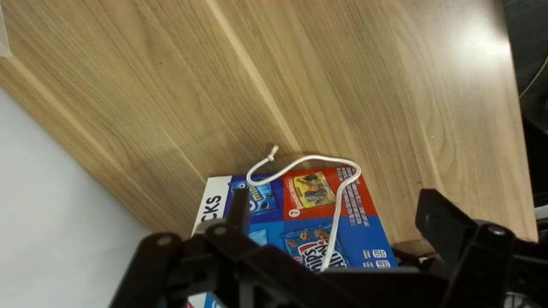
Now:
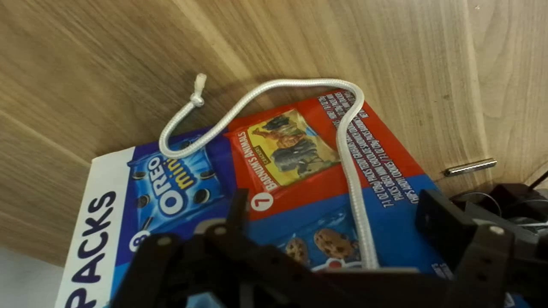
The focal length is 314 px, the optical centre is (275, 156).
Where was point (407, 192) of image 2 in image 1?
[364, 221]
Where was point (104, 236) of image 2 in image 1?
[214, 215]
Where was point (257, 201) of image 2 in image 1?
[291, 212]
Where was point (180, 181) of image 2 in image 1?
[255, 197]
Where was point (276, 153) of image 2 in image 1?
[306, 192]
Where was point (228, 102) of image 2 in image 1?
[286, 161]
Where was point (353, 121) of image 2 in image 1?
[351, 184]
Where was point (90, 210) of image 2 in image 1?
[207, 202]
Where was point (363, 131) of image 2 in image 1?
[354, 190]
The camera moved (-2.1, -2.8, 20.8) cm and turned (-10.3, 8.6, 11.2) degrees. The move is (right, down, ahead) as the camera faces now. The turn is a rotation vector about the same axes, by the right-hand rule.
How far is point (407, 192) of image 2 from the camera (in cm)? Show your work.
Match in image 1: (364, 221)
Lens distortion: small
With the camera's turn undone = (364, 221) rotated by (10.3, -8.6, -11.2) degrees = (319, 150)
Shift in x = 319 - 407 = -88 px
Pixels from centre = 319 - 275 = 44 px
Depth = (focal length * move right - pixels from centre * move ahead) / shift = (314 * (-2.1) - 44 * 20.8) / (-88) = (-659.4 - 915.2) / (-88) = -1574.6 / (-88) = 17.9 cm
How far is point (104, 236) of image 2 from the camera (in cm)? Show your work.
Match in image 1: (214, 215)
Lens distortion: small
With the camera's turn undone = (214, 215) rotated by (10.3, -8.6, -11.2) degrees = (173, 175)
Shift in x = 173 - 104 = 69 px
Pixels from centre = 173 - 275 = -102 px
Depth = (focal length * move right - pixels from centre * move ahead) / shift = (314 * (-2.1) - (-102) * 20.8) / 69 = (-659.4 - (-2121.6)) / 69 = 1462.2 / 69 = 21.2 cm
